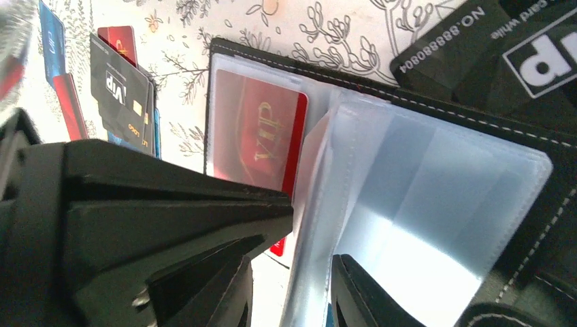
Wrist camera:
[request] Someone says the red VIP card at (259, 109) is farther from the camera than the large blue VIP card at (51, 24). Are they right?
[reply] No.
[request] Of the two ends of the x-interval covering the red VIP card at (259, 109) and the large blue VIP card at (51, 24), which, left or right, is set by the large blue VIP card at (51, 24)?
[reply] Left.
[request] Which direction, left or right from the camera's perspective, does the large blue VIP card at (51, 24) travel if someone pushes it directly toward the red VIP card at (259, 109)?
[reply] Right.
